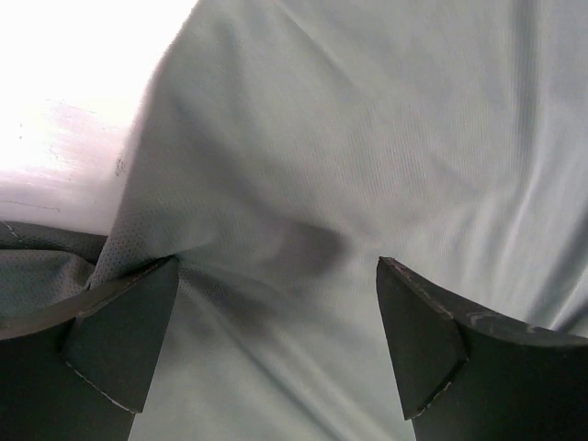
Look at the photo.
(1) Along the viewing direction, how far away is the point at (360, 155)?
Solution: 0.162m.
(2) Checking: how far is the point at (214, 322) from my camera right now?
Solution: 0.170m.
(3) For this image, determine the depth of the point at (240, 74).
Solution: 0.128m.
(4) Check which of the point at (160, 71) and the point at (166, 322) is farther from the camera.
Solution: The point at (166, 322).
